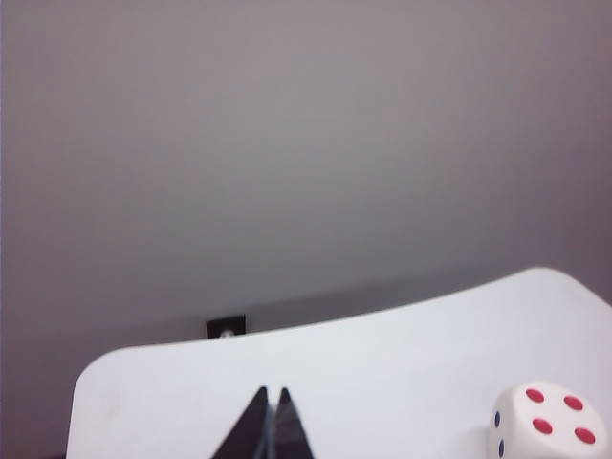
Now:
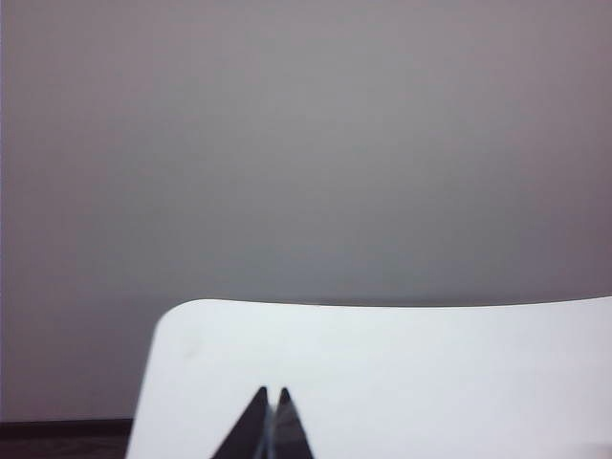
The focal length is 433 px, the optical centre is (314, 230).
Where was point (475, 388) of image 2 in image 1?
[379, 395]
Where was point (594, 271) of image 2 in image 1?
[487, 246]
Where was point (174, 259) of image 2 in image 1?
[89, 292]
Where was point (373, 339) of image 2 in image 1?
[289, 363]
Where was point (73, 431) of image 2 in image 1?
out of view
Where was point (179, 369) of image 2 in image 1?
[103, 429]
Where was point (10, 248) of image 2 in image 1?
out of view
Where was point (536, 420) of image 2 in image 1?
[430, 415]
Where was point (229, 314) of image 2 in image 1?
[149, 360]
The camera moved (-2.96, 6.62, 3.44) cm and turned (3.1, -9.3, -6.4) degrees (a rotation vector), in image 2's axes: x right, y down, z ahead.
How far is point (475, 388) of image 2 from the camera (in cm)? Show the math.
Same point in image 1: (379, 395)
Lens distortion: small
Corrected for the turn = (379, 395) rotated by (-3.1, 9.3, 6.4) degrees = (434, 440)
Disparity in y = 440 − 388 = 52 px
Pixels from centre = 440 − 230 = 210 px
Depth = (focal length × move down − pixels from centre × move ahead) ÷ disparity = (433 × 6.62 − 210 × 3.44) ÷ 52 = (2866.46 − 722.4) ÷ 52 = 2144.06 ÷ 52 = 41.2 cm
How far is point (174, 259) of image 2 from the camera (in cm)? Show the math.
Same point in image 1: (89, 292)
Lens distortion: small
Corrected for the turn = (89, 292) rotated by (-3.1, 9.3, 6.4) degrees = (164, 291)
Disparity in y = 291 − 259 = 32 px
Pixels from centre = 291 − 230 = 61 px
Depth = (focal length × move down − pixels from centre × move ahead) ÷ disparity = (433 × 6.62 − 61 × 3.44) ÷ 32 = (2866.46 − 209.84) ÷ 32 = 2656.62 ÷ 32 = 83.0 cm
